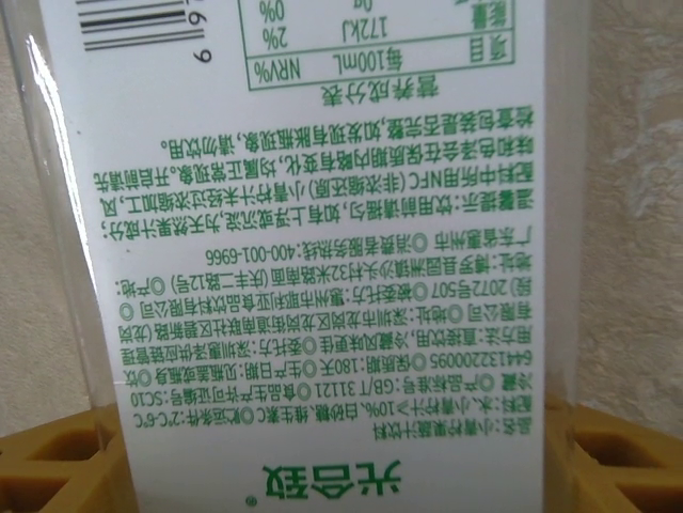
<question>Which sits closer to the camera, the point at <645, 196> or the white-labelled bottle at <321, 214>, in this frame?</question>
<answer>white-labelled bottle at <321, 214></answer>
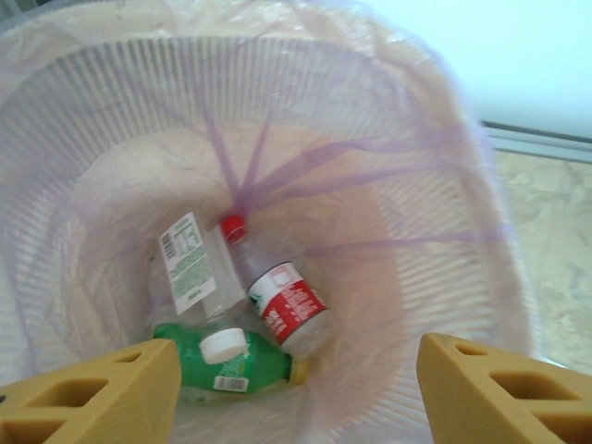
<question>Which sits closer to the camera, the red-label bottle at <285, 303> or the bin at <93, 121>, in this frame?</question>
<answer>bin</answer>
